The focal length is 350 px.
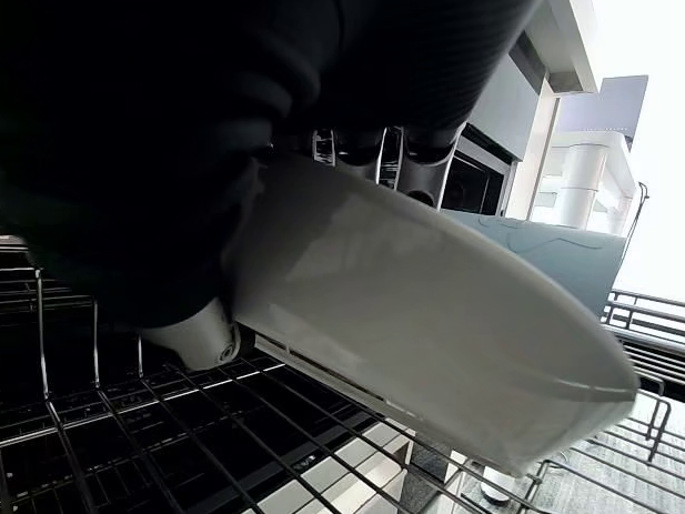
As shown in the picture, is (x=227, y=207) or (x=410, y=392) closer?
(x=227, y=207)

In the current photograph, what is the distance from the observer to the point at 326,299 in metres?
0.083

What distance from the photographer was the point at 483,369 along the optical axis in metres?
0.086

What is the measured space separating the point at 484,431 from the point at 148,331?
0.302 ft

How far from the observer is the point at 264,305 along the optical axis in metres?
0.086

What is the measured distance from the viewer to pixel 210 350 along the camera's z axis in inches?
3.64

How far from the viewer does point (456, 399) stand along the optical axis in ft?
0.293

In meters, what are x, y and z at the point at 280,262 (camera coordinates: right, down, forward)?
(-0.015, 0.001, 0.083)

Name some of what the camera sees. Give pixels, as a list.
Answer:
- rack (116, 439)

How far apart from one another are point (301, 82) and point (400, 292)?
0.048 metres

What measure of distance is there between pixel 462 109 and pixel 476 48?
0.053 feet

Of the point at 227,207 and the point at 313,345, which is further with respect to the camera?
the point at 313,345

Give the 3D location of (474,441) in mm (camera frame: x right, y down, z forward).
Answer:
(38, 53, 101)

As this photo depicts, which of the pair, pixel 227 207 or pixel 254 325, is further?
pixel 254 325

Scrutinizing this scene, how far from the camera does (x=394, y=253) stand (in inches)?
3.18

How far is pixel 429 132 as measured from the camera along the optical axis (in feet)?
0.307

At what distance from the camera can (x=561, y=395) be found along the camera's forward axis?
89mm
